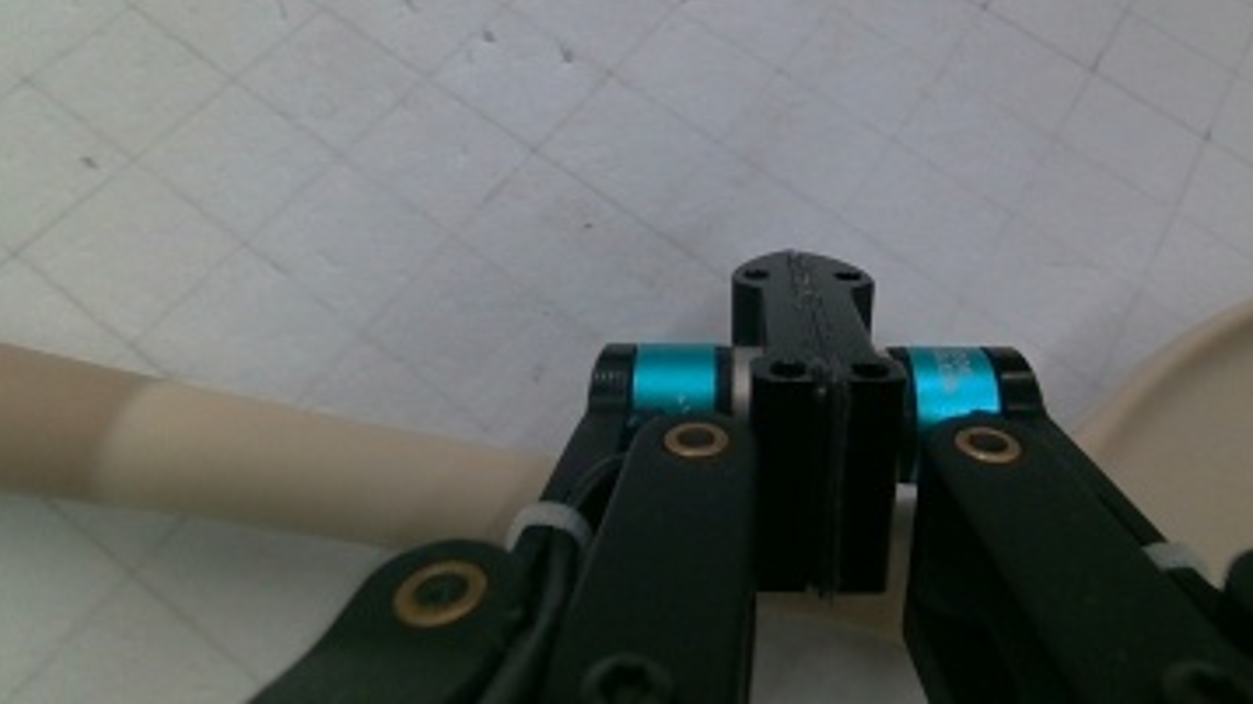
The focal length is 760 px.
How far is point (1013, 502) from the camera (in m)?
0.063
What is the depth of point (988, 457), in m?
0.068
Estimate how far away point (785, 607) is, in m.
0.087
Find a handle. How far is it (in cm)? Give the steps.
Pixel: (243, 450)
Opposite edges: (241, 520), (265, 403)
Apparent span = √((265 − 241)² + (520 − 403)²) = 119 px
Physical span ≈ 1.5 cm
Depth = focal length × physical span / apparent span = 760 × 1.5 / 119 = 9.6 cm
